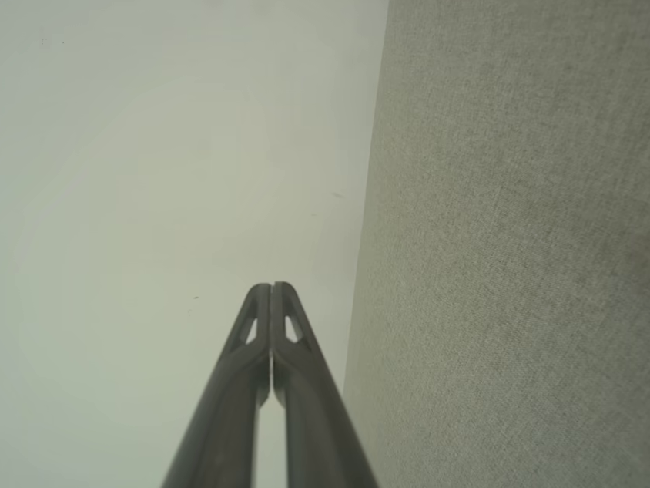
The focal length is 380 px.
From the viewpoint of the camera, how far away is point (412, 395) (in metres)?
0.29

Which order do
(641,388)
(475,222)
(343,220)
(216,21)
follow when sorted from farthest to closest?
(343,220) > (216,21) > (475,222) > (641,388)

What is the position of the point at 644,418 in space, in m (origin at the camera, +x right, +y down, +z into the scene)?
(0.106, 0.058, 0.127)

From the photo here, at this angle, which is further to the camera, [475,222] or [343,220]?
[343,220]

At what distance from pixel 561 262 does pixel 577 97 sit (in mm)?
62

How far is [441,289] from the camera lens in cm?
24.8

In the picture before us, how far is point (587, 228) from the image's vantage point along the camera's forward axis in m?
0.15

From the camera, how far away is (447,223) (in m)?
0.24

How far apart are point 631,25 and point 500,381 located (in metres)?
0.15

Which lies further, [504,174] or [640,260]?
[504,174]

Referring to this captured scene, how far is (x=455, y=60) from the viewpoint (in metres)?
0.24

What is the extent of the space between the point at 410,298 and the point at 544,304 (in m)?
0.13

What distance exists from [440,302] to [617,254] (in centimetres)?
11.8

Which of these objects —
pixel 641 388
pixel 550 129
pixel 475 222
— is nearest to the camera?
pixel 641 388

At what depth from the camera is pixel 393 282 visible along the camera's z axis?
331 millimetres

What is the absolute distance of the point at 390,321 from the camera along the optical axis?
0.33m

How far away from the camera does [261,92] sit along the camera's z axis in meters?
0.53

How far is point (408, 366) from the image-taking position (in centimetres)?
29.6

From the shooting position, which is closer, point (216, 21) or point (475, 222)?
point (475, 222)

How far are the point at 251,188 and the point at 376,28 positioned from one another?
263 mm

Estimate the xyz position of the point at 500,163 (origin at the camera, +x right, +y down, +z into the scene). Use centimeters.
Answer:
(8.4, -3.8, 19.8)

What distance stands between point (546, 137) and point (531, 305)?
0.234ft

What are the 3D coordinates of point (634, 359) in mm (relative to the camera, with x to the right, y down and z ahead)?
(104, 39, 131)
